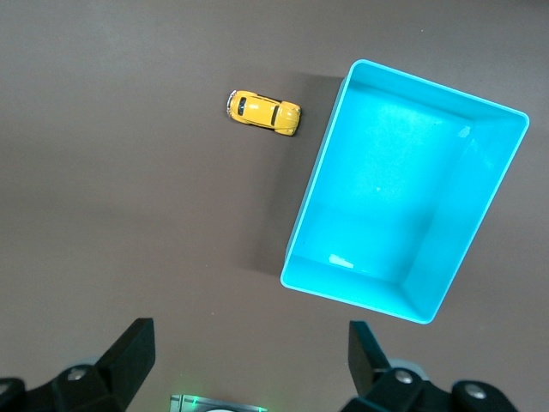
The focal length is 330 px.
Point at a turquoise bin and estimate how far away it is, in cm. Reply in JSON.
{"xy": [416, 154], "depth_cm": 53.1}
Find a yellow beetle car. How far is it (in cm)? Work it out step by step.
Pixel: (249, 107)
Opposite edges: (227, 102), (297, 121)
Apparent size = sqrt((297 - 227)^2 + (121 - 102)^2) = 73 px
Actual size ≈ 11.1 cm
Depth = focal length * actual size / apparent size = 330 * 11.1 / 73 = 50.2 cm
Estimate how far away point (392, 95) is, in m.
0.506
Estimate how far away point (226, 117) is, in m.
0.522
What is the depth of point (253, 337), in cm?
62.5
